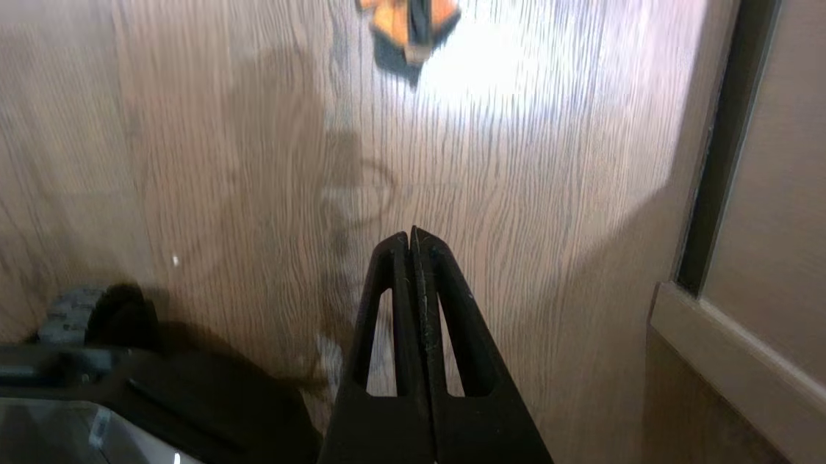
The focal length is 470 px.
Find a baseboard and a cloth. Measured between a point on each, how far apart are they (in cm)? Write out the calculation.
Baseboard: at (730, 367), depth ≈ 42.6 cm
Cloth: at (409, 22), depth ≈ 42.1 cm
Gap in the image plane ≈ 43.8 cm
Depth gap = 42.6 - 42.1 = 0.5 cm
Straight-line distance = √(gap in the image plane² + depth gap²) = √(43.8² + 0.5²) = 43.8 cm
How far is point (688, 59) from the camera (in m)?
0.471
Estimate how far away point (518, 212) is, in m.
0.535
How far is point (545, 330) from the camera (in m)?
0.591
